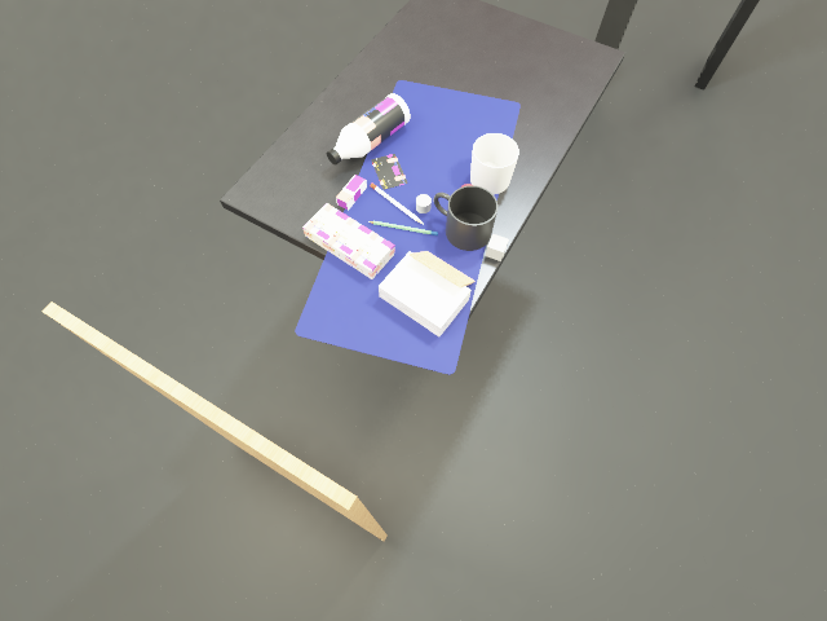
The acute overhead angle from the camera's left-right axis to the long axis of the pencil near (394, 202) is 43°.
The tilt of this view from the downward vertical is 27°.
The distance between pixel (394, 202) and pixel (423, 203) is 0.060 metres.
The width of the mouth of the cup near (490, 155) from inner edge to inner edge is 0.085 metres.
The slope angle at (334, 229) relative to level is 0°.
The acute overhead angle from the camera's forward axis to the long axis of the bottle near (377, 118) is 43°.
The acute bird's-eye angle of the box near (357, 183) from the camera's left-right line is 59°.
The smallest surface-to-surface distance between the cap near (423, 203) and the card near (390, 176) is 0.055 metres.
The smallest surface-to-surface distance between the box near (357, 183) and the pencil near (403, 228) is 0.051 metres.
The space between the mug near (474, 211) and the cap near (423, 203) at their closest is 0.013 metres.
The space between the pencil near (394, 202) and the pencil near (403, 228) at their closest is 0.012 metres.
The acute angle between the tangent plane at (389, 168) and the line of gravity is 90°.
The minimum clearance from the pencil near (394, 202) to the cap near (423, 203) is 0.012 metres.
